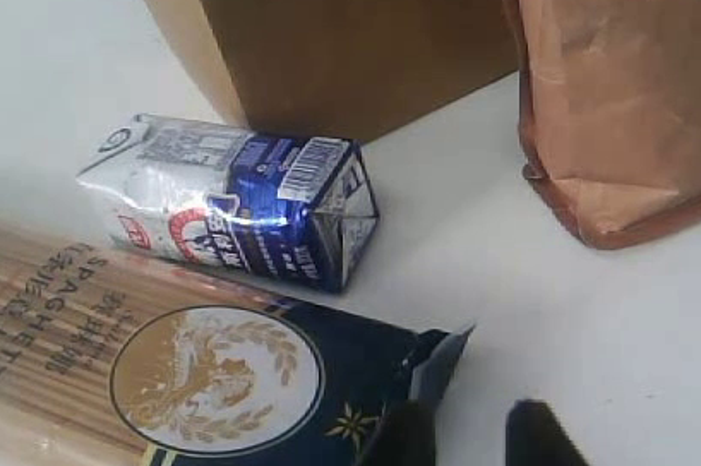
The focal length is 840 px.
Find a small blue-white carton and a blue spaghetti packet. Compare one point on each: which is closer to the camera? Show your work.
Small blue-white carton: pixel (239, 199), depth ≈ 29.5 cm
Blue spaghetti packet: pixel (119, 381), depth ≈ 26.7 cm
Depths: 26.7 < 29.5
Closer to the camera: blue spaghetti packet
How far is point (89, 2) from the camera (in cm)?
52.8
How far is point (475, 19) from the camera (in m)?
0.362
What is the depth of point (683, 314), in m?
0.288
